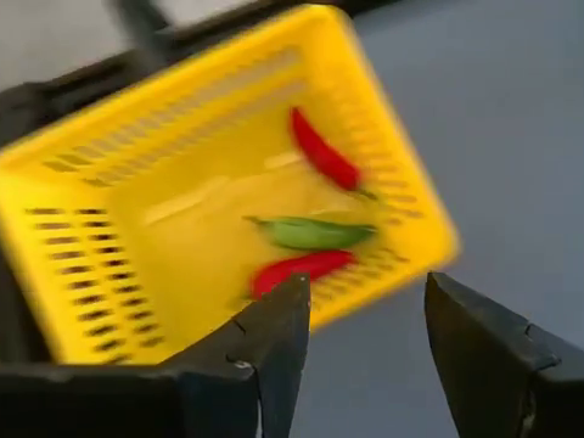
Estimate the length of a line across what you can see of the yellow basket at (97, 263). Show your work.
True size ~ 16.4 cm
Opposite edges: (28, 300), (399, 123)
Apparent size = sqrt((399 - 28)**2 + (300 - 123)**2) = 411 px
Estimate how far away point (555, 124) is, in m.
0.206
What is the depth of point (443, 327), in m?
0.091
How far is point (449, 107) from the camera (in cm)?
21.3
